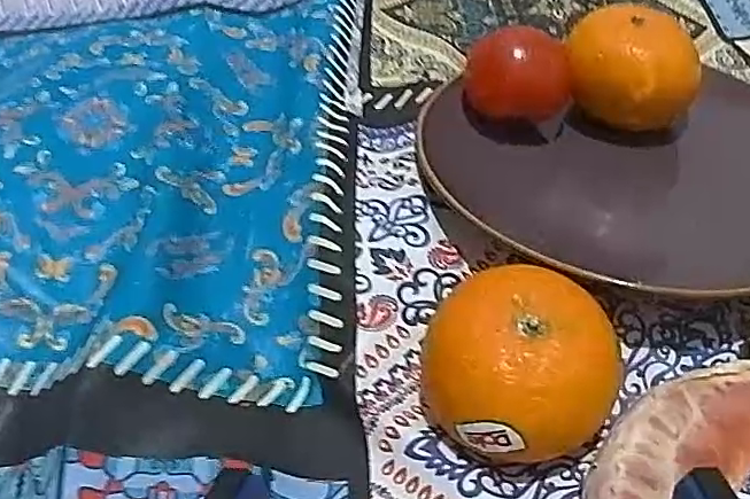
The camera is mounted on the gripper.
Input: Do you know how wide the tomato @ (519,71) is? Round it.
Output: 5 centimetres
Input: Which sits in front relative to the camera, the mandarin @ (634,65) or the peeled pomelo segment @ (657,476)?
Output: I'd say the peeled pomelo segment.
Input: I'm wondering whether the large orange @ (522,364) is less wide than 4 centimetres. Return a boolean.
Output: False
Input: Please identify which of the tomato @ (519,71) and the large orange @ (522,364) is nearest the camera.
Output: That would be the large orange.
